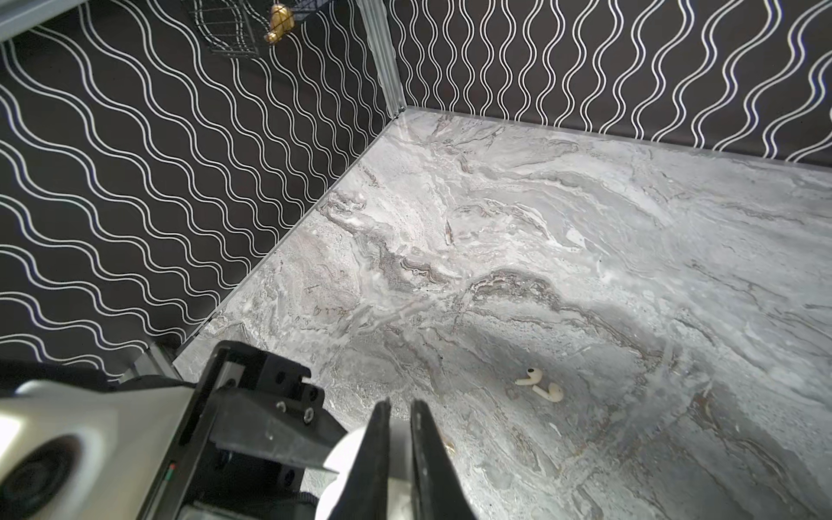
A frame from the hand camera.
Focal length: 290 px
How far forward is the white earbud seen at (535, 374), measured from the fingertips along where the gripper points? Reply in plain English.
17.4 cm along the approach axis.
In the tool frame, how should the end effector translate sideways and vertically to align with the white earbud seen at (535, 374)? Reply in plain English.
In the tool frame, pointing the fingers straight at the white earbud seen at (535, 374) calls for a shift of 15.7 cm to the right and 17.9 cm down.
